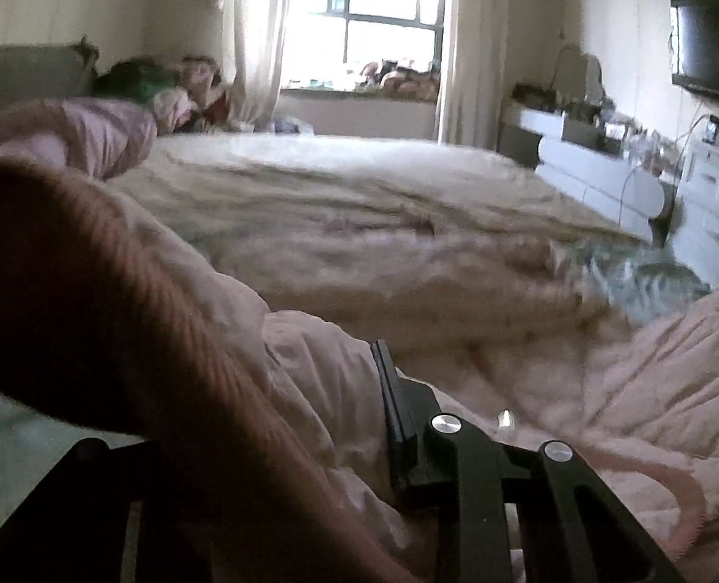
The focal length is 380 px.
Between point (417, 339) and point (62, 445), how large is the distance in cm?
32.8

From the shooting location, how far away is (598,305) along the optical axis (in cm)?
40.7

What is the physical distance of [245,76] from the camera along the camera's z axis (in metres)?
2.175

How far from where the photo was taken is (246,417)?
2.29 inches

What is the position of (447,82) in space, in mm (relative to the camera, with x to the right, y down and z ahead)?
(680, -1507, 2388)

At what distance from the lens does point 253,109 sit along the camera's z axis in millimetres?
2299

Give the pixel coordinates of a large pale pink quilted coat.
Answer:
(659, 381)

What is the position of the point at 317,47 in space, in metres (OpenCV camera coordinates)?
(-0.325, -2.149, 2.796)

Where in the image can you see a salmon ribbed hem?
[90,301]

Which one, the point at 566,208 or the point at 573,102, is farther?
the point at 573,102

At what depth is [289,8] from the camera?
2036mm

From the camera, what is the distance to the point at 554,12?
6.890 ft

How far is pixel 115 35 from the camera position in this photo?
1.716 metres

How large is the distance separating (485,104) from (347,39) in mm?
1386

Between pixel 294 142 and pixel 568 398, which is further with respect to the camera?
pixel 294 142

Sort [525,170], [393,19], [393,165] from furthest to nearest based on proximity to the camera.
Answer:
[393,19], [525,170], [393,165]

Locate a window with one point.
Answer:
(383, 26)

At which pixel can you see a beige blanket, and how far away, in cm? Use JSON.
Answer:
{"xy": [353, 191], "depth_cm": 86.6}

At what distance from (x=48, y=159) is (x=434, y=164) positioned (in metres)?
1.169

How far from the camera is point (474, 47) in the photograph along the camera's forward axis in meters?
2.246

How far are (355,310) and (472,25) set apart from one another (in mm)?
2794
